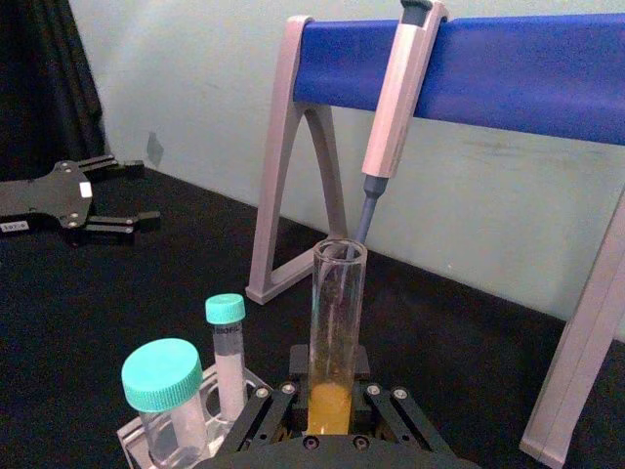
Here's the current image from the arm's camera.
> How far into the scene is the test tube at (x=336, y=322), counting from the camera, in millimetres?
123 mm
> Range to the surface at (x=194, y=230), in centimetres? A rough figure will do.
57 cm
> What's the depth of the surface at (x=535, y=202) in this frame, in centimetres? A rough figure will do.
37 cm
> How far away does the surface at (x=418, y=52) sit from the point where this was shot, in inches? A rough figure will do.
10 in
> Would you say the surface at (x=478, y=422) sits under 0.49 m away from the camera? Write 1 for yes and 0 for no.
1
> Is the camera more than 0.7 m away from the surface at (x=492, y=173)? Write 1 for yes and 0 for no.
0
